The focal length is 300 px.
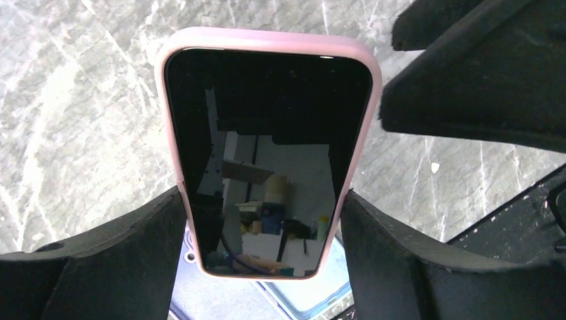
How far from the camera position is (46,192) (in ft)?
0.78

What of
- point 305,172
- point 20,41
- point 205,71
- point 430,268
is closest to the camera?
point 430,268

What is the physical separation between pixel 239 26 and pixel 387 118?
0.648 ft

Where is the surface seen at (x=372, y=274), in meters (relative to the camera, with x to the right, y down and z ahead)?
(0.029, 0.037, 0.099)

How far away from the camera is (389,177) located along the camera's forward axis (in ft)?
0.90

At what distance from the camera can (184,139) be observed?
0.11 metres

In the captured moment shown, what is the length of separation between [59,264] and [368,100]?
93 mm

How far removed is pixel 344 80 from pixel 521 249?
0.32 m

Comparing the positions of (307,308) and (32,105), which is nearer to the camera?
(32,105)

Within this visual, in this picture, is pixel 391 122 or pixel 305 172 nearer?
pixel 391 122

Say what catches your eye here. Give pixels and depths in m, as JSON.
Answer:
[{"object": "phone case", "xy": [270, 41], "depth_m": 0.090}]

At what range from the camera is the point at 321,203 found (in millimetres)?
135

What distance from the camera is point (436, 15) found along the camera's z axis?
117mm

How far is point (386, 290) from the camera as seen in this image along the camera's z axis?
87 mm

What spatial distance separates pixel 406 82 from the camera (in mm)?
69

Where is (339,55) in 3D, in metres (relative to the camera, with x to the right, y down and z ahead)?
(0.017, -0.032, 0.092)

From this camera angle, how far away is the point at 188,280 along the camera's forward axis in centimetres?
26.3

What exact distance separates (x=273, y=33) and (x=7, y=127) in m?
0.25
